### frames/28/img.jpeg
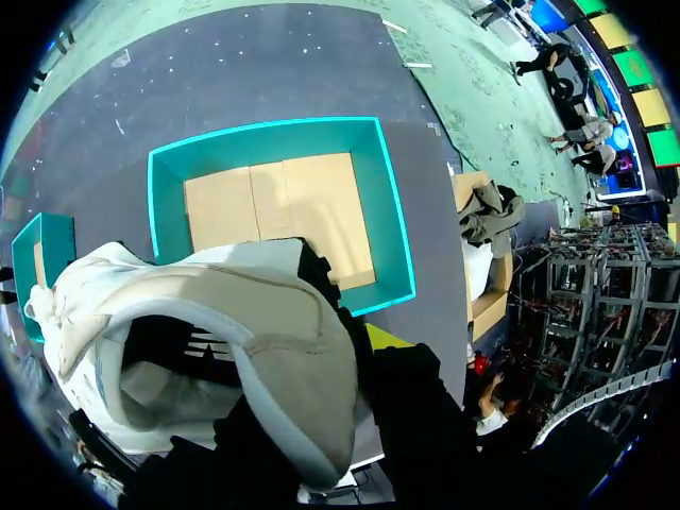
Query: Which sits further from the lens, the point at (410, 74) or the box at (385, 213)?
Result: That's the point at (410, 74).
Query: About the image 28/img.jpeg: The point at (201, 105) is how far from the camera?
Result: I'd estimate 100.9 centimetres.
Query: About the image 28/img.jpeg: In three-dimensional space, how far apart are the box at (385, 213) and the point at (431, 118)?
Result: Around 161.7 centimetres, point to point.
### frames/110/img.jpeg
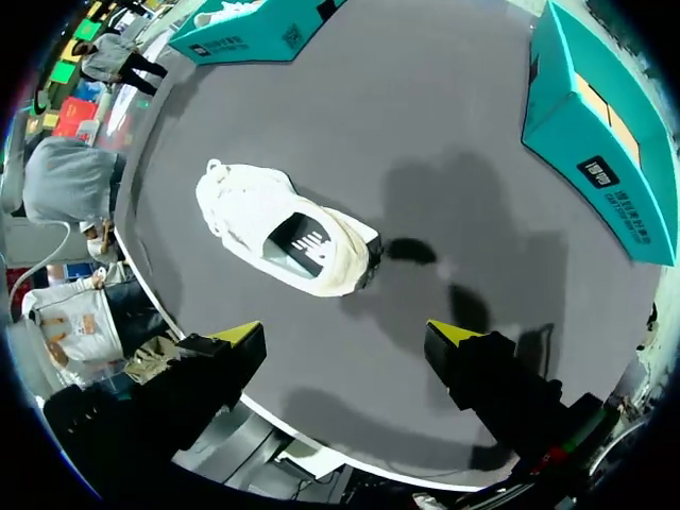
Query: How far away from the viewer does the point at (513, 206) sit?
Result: About 22.8 centimetres.
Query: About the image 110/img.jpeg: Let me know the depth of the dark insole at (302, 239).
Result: About 25.7 centimetres.
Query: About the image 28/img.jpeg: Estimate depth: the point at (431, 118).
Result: The point at (431, 118) sits about 151.2 centimetres away.
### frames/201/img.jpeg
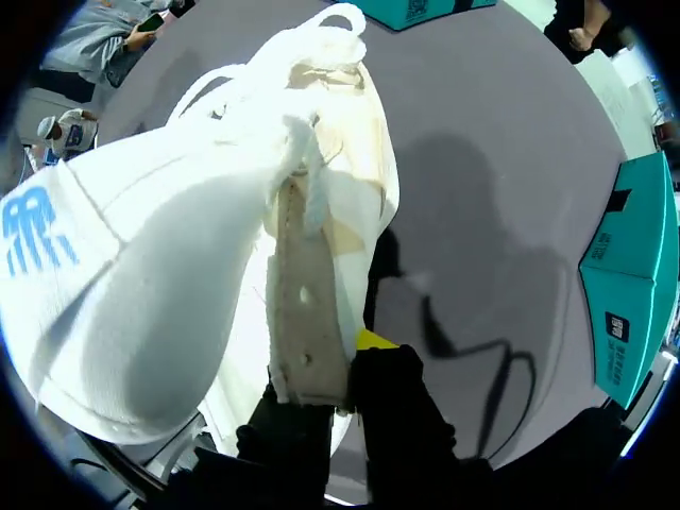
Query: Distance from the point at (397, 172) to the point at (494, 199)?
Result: Around 10.7 centimetres.
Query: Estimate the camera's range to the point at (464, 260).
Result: 20.0 centimetres from the camera.
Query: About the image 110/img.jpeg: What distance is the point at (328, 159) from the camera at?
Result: Looks like 29.0 centimetres.
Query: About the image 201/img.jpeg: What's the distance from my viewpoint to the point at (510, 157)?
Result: 18.6 centimetres.
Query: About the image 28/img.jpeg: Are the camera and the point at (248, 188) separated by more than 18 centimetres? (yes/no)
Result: Yes
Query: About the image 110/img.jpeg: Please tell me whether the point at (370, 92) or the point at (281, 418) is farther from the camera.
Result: The point at (281, 418), I'd say.
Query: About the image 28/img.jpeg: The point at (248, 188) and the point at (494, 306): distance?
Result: They're about 140.8 centimetres apart.
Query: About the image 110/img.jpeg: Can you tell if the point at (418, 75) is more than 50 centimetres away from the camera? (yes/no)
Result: No
